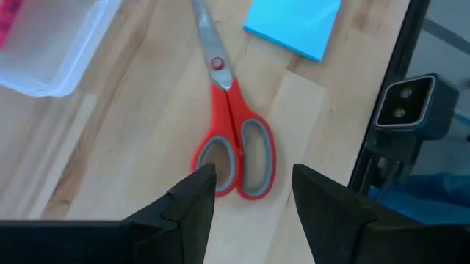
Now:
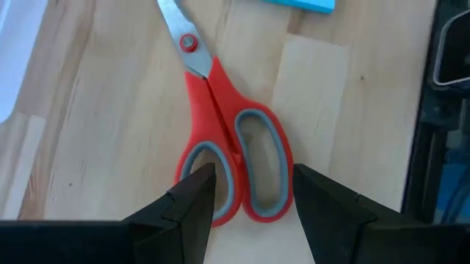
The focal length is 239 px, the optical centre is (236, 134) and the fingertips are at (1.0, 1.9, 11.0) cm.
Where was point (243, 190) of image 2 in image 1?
[239, 175]
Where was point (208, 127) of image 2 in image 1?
[222, 126]
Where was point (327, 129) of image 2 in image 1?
[302, 142]
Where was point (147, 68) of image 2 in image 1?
[183, 75]
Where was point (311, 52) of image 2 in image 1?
[300, 86]
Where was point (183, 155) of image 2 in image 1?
[201, 144]
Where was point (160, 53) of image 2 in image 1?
[194, 66]
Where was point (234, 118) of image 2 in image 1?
[241, 123]
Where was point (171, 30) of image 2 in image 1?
[205, 52]
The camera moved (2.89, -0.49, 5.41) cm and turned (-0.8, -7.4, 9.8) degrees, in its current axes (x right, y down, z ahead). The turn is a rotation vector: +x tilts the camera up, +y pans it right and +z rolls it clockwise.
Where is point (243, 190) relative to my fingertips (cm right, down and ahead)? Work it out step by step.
Match in image 1: (239, 175)
Lens distortion: small
Corrected for the turn = (239, 175) rotated by (0.8, 7.4, -9.8) degrees = (277, 168)
Shift in x = 277 - 243 = 34 px
Pixels from centre = 277 - 236 = 41 px
Depth = (focal length * move right - pixels from centre * move ahead) / shift = (239 * 2.89 - 41 * 5.41) / 34 = (690.71 - 221.81) / 34 = 468.9 / 34 = 13.8 cm
Right of the camera = (x - centre x) * depth / focal length = (243 - 236) * 13.8 / 239 = 0.4 cm
Down from the camera = (y - centre y) * depth / focal length = (190 - 134) * 13.8 / 239 = 3.2 cm
Offset = (right, down, depth) - fingertips = (0.4, 3.2, 13.8) - (1.0, 1.9, 11.0) = (-0.6, 1.3, 2.8) cm
Between the fingers? no
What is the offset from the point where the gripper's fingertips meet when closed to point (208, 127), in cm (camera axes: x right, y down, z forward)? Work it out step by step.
Match in image 1: (222, 126)
Lens distortion: small
Corrected for the turn = (222, 126) rotated by (0.8, 7.4, -9.8) degrees = (251, 123)
Shift in x = 251 - 208 = 43 px
Pixels from centre = 251 - 236 = 15 px
Depth = (focal length * move right - pixels from centre * move ahead) / shift = (239 * 2.89 - 15 * 5.41) / 43 = (690.71 - 81.15) / 43 = 609.56 / 43 = 14.2 cm
Right of the camera = (x - centre x) * depth / focal length = (208 - 236) * 14.2 / 239 = -1.7 cm
Down from the camera = (y - centre y) * depth / focal length = (127 - 134) * 14.2 / 239 = -0.4 cm
Offset = (right, down, depth) - fingertips = (-1.7, -0.4, 14.2) - (1.0, 1.9, 11.0) = (-2.7, -2.3, 3.2) cm
Between the fingers? no
